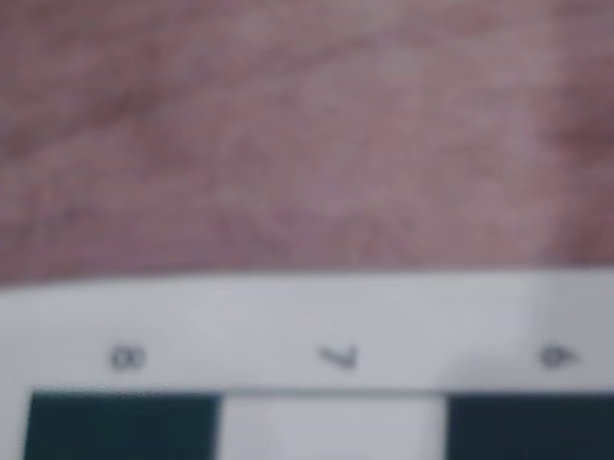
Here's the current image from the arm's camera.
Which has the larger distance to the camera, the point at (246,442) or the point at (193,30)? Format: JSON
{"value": "point at (193,30)"}
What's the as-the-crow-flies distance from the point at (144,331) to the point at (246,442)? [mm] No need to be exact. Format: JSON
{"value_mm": 29}
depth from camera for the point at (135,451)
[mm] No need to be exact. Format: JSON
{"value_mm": 215}
